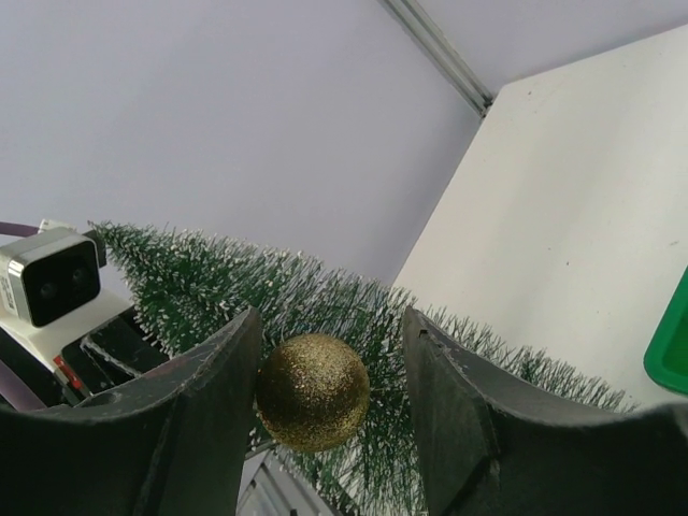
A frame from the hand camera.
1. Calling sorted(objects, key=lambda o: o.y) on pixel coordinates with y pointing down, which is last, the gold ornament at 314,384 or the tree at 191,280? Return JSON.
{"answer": "the gold ornament"}
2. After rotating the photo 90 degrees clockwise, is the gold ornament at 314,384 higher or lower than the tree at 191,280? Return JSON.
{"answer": "lower"}
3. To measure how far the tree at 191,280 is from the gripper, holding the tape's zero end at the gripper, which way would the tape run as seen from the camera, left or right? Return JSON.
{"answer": "left"}
